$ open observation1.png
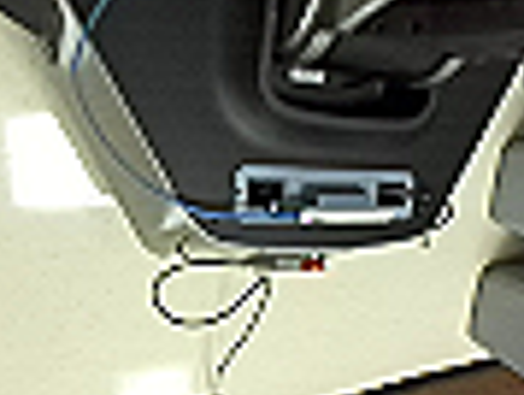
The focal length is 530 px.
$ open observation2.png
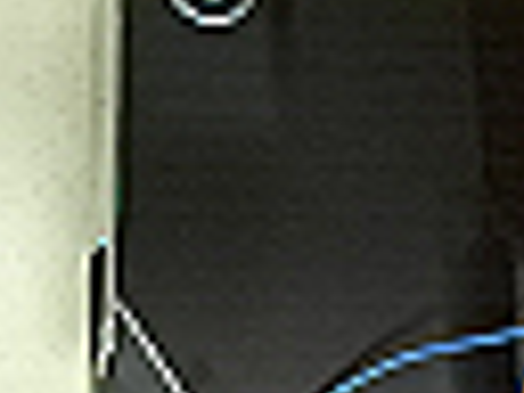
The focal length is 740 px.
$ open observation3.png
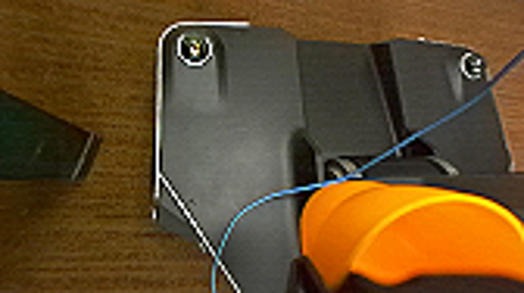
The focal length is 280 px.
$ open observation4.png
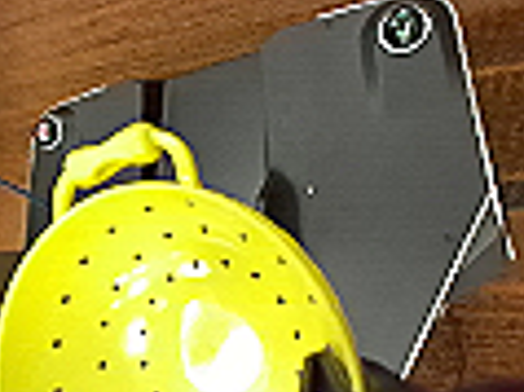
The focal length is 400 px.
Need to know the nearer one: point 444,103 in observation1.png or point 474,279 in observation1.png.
point 444,103 in observation1.png

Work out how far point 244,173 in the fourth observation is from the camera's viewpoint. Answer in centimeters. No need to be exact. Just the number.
51

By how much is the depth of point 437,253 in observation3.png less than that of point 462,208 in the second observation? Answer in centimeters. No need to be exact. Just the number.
29

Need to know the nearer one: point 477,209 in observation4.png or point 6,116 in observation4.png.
point 477,209 in observation4.png

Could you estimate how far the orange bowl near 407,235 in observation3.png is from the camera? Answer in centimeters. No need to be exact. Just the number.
17

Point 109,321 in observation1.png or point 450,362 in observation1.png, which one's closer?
point 109,321 in observation1.png

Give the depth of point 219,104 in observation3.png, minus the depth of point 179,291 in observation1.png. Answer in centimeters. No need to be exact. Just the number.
-47

